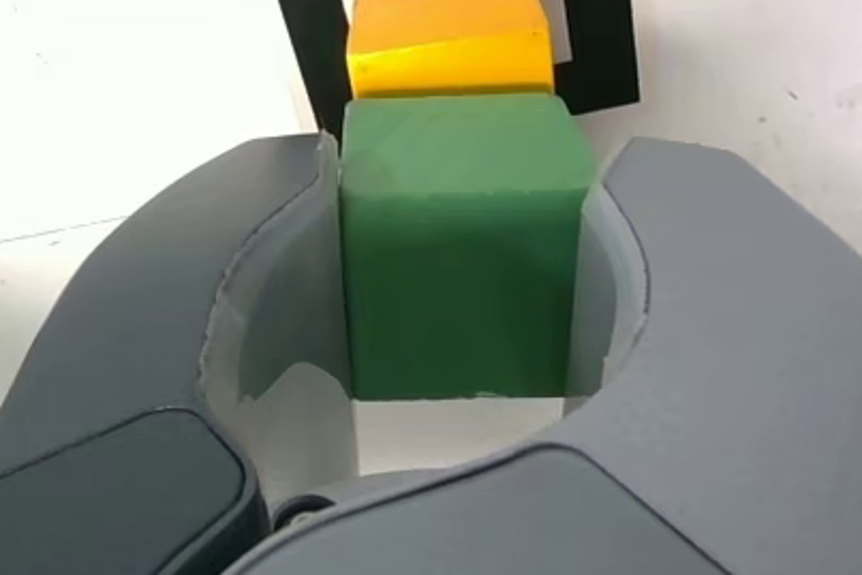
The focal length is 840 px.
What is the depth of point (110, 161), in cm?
27.7
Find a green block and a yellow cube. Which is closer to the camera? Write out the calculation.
Green block: at (478, 304), depth ≈ 12.0 cm
Yellow cube: at (467, 35), depth ≈ 16.5 cm
Depths: 12.0 < 16.5
Closer to the camera: green block
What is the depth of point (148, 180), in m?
0.280
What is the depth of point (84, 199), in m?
0.286
